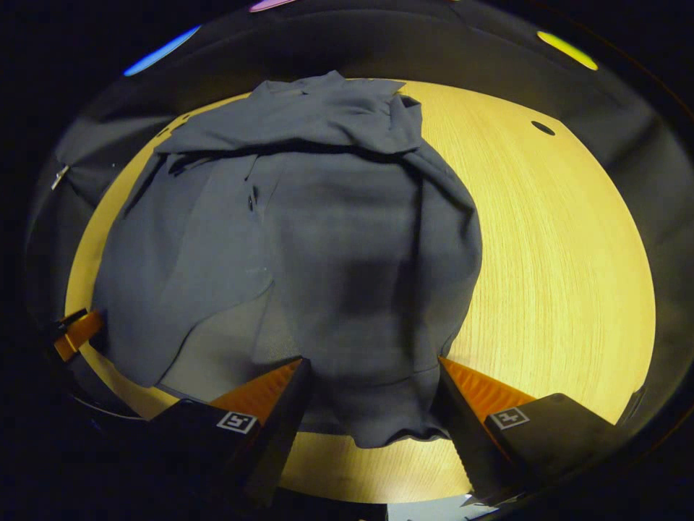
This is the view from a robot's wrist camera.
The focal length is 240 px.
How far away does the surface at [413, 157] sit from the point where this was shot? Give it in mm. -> 198 millimetres
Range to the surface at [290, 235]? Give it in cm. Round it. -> 18 centimetres
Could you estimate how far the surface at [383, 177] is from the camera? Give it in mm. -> 206 millimetres
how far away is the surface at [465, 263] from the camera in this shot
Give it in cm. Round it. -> 15 centimetres
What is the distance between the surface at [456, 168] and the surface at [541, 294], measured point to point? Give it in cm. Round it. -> 17 centimetres
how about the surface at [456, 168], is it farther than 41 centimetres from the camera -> no
